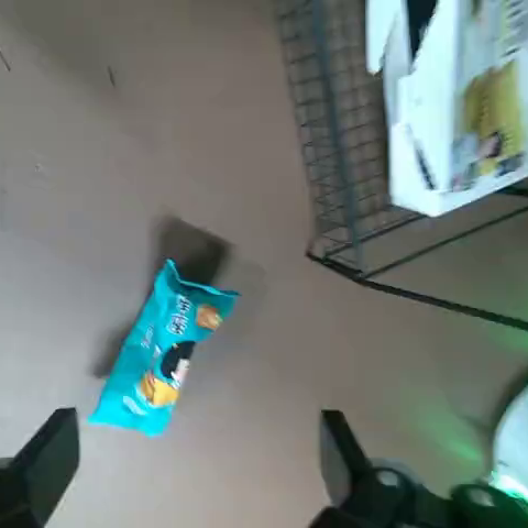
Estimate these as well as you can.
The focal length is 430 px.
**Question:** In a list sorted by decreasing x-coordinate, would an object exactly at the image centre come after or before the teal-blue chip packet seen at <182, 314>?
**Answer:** before

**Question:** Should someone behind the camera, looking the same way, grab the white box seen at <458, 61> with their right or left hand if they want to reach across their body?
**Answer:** left

